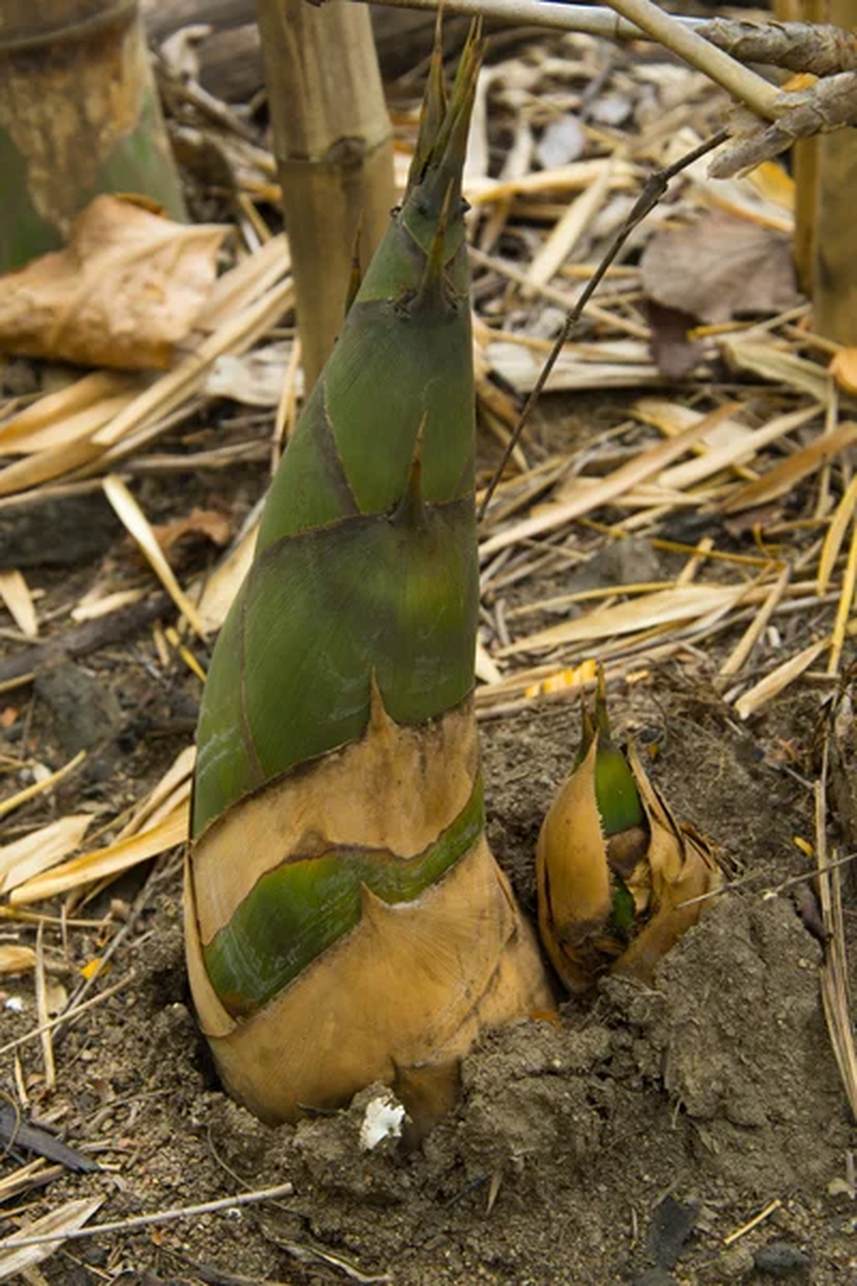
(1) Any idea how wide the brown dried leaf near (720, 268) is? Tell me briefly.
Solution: Somewhere near 2.3 in.
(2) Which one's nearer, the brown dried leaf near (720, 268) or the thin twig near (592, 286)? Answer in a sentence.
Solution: The thin twig is closest.
